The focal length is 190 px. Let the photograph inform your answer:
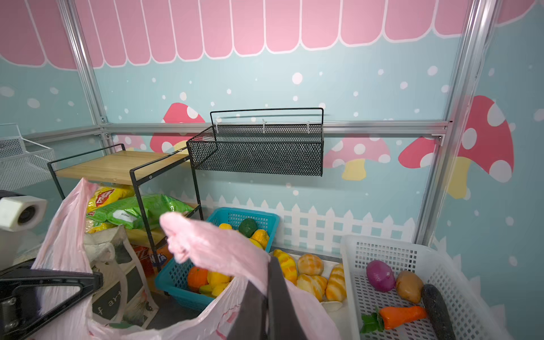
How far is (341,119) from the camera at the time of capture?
1.887 ft

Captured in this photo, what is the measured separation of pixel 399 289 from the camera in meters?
0.51

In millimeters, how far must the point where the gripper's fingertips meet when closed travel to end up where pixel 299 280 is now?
519

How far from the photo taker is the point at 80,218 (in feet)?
0.76

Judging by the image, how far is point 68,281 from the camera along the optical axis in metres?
0.23

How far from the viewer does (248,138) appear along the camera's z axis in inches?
24.40

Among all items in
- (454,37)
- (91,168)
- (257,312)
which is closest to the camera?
(257,312)

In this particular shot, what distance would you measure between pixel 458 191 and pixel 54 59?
1.29 m

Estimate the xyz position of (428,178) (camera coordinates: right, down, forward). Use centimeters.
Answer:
(46.9, 4.4, 55.2)

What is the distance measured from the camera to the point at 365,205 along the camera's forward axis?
63.0 centimetres

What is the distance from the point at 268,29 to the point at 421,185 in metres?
0.63

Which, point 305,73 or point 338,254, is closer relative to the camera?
point 305,73

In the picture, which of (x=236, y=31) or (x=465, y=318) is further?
(x=236, y=31)

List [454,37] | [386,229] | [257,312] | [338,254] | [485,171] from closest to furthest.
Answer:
[257,312] < [485,171] < [454,37] < [386,229] < [338,254]

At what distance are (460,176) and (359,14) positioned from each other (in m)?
0.46

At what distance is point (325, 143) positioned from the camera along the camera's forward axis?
607mm

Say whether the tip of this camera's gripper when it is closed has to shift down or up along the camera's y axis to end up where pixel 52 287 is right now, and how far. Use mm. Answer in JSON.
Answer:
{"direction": "down", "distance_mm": 89}

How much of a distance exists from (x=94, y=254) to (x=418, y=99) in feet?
2.71

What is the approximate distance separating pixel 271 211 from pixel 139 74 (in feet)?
2.26

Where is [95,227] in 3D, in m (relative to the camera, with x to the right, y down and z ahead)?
(-0.459, 0.163, 0.509)

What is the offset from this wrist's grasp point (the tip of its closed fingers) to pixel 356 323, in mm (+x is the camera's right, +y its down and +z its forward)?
(176, 247, 279)

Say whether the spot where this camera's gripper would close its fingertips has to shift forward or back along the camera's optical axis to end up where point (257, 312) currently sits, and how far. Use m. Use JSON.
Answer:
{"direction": "back", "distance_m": 0.032}

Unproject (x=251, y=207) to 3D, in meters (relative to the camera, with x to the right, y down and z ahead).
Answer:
(-0.063, 0.167, 0.754)

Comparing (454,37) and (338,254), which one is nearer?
(454,37)

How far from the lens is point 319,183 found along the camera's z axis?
25.61 inches

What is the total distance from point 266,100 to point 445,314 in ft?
2.25

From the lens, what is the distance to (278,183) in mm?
692
